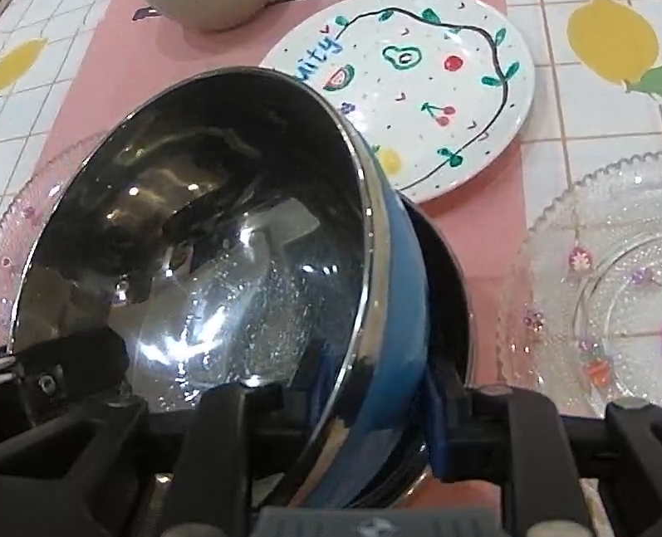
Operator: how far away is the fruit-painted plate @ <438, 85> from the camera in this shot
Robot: About 29.1 cm.
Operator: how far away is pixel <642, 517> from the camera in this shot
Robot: About 6.7 cm.
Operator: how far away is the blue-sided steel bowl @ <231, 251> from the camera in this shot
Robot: About 17.3 cm.
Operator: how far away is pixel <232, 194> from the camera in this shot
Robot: About 16.8 cm.
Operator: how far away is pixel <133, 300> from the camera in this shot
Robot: About 17.5 cm.
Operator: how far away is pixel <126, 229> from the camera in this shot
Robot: About 17.3 cm.
